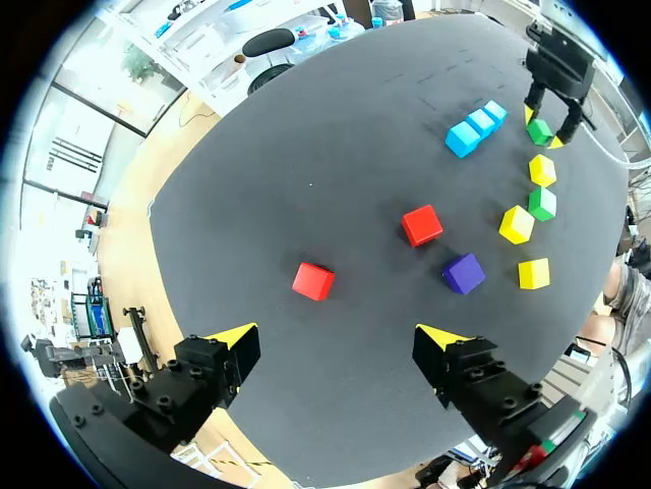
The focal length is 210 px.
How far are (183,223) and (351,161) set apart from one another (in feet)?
0.986

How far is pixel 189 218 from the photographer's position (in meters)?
0.304

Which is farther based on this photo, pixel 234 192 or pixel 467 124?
pixel 234 192

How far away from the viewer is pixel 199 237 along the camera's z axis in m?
0.291

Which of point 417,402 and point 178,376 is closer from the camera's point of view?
point 178,376

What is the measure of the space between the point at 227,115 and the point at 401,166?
34.6 cm

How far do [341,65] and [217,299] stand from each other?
0.438m

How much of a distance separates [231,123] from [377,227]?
12.94 inches

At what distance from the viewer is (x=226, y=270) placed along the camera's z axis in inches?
10.65

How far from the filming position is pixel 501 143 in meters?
0.203

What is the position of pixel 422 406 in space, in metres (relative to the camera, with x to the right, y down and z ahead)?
(0.104, 0.188, 0.189)

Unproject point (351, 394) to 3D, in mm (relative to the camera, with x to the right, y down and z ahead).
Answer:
(19, 172, 211)

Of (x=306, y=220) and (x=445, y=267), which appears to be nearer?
(x=445, y=267)

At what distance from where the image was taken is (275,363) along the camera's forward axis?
238 millimetres

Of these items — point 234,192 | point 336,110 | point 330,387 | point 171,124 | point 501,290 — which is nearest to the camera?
point 501,290

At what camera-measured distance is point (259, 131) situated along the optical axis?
0.291 meters

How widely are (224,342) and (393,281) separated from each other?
0.590 feet

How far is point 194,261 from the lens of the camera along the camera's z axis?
0.947ft

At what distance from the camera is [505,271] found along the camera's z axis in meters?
0.189

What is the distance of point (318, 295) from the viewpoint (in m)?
0.206

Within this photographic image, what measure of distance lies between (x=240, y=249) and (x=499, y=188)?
1.135 feet

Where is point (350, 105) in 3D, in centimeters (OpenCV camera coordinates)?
(2.1, -20.9, 26.1)

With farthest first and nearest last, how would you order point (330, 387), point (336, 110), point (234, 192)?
point (234, 192) > point (336, 110) > point (330, 387)
